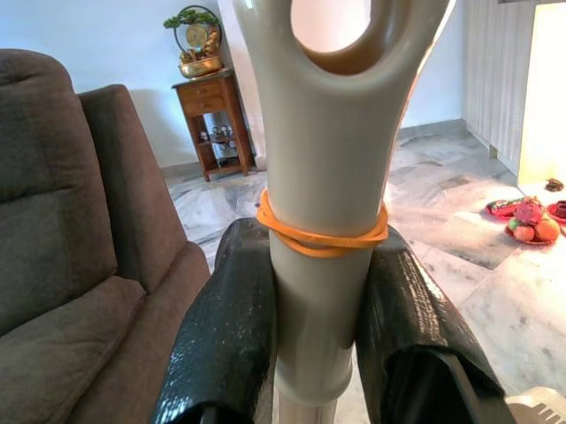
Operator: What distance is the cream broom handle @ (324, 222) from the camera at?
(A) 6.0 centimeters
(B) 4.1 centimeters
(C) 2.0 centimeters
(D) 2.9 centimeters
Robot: A
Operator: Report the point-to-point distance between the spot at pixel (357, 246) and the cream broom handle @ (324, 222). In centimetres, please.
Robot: 0.8 centimeters
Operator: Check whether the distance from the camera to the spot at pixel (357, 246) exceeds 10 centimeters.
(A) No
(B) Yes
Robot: A
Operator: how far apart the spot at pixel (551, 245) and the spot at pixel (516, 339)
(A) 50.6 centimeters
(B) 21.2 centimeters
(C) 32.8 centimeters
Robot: A
